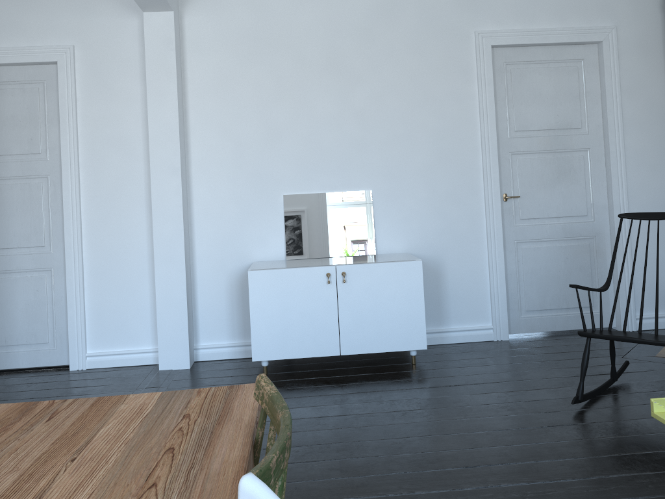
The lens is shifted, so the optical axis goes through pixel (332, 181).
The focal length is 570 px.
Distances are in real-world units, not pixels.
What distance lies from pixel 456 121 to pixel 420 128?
29 cm

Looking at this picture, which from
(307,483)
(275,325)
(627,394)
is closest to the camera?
(307,483)

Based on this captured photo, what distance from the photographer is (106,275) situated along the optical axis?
438 centimetres

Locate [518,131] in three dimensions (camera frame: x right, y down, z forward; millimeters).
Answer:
(1519, -406, 4668)

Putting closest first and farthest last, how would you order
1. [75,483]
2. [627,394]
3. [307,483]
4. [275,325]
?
[75,483]
[307,483]
[627,394]
[275,325]

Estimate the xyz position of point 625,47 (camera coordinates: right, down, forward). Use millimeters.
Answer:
(2395, -1093, 4682)

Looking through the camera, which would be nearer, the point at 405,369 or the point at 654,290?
the point at 405,369

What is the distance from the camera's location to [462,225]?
14.9ft

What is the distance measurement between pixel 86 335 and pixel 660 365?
4052 millimetres

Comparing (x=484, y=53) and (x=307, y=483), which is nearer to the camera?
(x=307, y=483)

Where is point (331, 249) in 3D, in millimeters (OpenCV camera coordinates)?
(-8, 527, 4442)

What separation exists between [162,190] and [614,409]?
10.5 ft

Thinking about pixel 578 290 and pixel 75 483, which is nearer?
pixel 75 483

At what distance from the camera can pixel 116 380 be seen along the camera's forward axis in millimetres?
4014

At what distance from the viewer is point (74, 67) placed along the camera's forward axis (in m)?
4.39

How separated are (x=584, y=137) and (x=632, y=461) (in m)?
2.84

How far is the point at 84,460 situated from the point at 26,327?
12.4ft

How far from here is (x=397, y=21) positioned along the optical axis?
15.0 ft

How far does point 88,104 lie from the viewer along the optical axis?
4.41m

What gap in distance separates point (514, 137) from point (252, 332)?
257 cm

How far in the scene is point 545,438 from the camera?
2.73 meters

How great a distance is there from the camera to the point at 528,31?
461 cm

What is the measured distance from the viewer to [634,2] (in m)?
4.70
